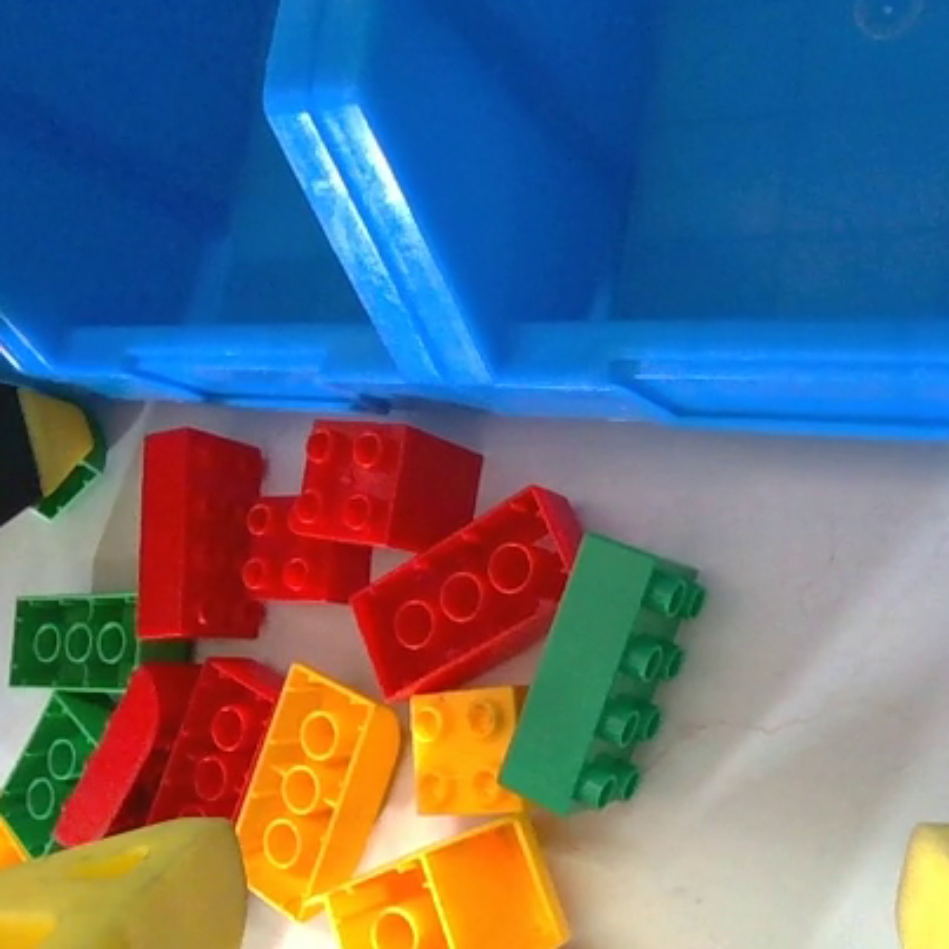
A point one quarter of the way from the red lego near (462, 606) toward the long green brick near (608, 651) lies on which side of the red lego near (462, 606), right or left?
right

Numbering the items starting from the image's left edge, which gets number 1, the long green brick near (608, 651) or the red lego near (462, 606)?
the red lego

